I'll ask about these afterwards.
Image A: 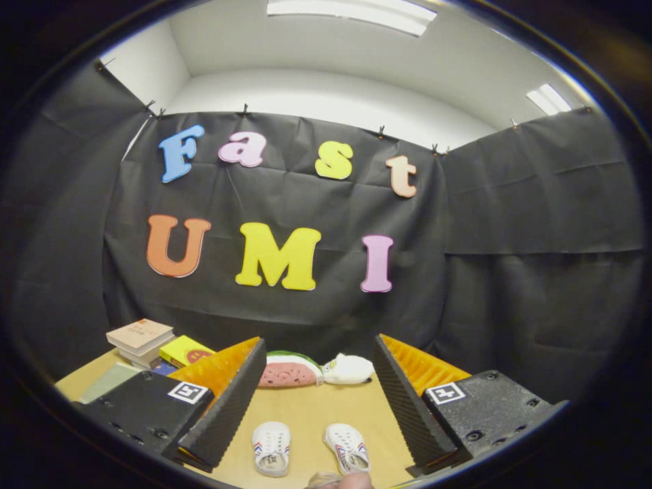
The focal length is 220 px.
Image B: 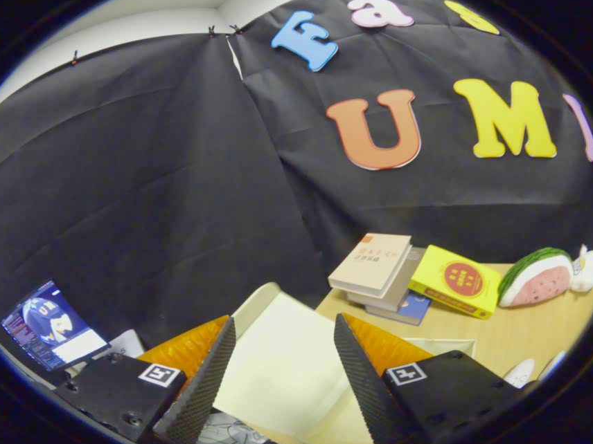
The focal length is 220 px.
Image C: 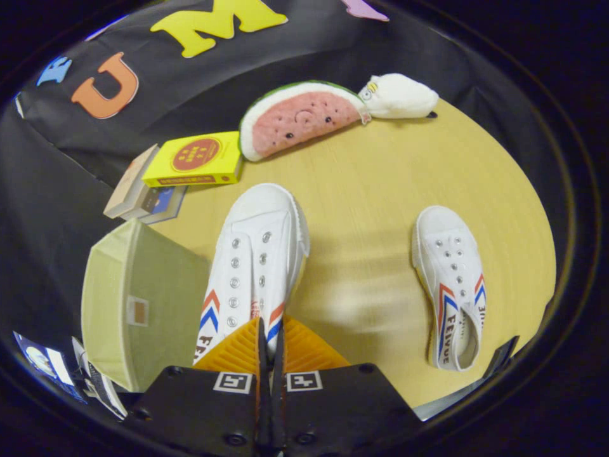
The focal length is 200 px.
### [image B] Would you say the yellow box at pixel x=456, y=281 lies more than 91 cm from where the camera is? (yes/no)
No.

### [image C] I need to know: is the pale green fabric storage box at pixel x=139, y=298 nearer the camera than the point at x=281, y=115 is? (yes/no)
Yes.

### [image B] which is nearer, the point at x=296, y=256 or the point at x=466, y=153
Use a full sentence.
Of the point at x=296, y=256 and the point at x=466, y=153, the camera is closer to the point at x=466, y=153.

